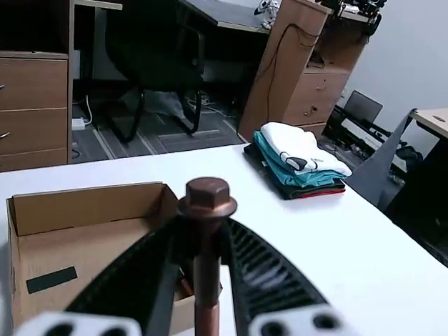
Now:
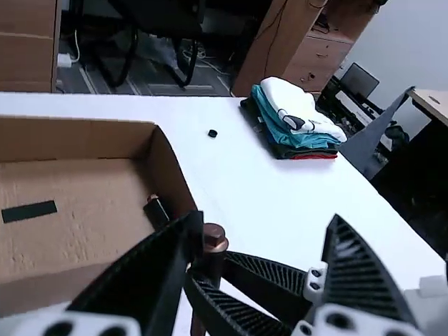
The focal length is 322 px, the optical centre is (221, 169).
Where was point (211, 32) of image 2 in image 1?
[212, 80]
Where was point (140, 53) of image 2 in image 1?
[148, 108]
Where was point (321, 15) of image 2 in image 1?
[313, 52]
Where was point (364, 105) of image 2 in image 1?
[371, 130]
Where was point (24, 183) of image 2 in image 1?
[46, 254]
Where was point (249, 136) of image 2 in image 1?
[255, 180]
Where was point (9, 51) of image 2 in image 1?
[27, 123]
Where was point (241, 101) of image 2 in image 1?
[245, 148]
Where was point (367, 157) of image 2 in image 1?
[381, 182]
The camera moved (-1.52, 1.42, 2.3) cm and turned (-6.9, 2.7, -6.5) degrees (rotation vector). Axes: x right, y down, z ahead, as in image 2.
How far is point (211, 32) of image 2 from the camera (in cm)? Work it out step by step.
In image 1: (212, 80)
Lens distortion: small
With the camera's turn undone = (212, 80) rotated by (6.9, -2.7, 6.5) degrees = (209, 35)
Parallax in y = 35 - 32 = 3 px, too small to triangulate
Depth by eye ≈ 268.0 cm
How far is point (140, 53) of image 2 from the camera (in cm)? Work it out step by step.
In image 1: (148, 108)
Lens distortion: small
With the camera's turn undone = (148, 108) rotated by (6.9, -2.7, 6.5) degrees = (139, 57)
Parallax in y = 57 - 53 = 4 px, too small to triangulate
Depth by eye ≈ 236.0 cm
